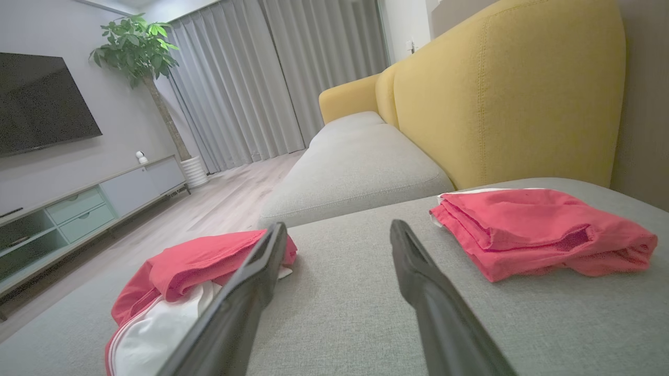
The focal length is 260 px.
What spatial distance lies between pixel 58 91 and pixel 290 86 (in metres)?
2.407

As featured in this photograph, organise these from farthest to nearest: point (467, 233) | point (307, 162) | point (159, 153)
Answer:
point (159, 153) → point (307, 162) → point (467, 233)

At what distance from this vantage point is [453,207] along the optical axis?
325 millimetres

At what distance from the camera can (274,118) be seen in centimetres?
375.2

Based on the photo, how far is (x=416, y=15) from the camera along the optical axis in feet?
5.781

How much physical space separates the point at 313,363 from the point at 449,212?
0.749 ft

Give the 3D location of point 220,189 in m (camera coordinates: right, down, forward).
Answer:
(-1.256, -0.211, 2.838)

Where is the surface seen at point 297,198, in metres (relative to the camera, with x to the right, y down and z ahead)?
(-0.106, -0.031, 0.740)

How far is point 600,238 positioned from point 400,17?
8.706 ft

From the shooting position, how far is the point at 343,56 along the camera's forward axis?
11.142 ft

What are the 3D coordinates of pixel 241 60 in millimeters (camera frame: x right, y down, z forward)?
(-1265, -2019, 3451)

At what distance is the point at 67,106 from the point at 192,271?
303.6 cm

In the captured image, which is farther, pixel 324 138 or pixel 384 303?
pixel 324 138

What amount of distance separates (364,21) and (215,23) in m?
1.925

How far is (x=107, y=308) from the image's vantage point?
0.403m

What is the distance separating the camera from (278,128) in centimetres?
381.3

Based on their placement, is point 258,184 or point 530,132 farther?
point 258,184

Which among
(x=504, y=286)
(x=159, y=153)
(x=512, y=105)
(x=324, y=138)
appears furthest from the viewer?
(x=159, y=153)

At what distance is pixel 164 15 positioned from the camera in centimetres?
318.8

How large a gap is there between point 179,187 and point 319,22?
2.686m

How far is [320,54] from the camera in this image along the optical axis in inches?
133.73

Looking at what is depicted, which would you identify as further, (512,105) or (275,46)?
(275,46)

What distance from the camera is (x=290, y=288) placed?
317mm
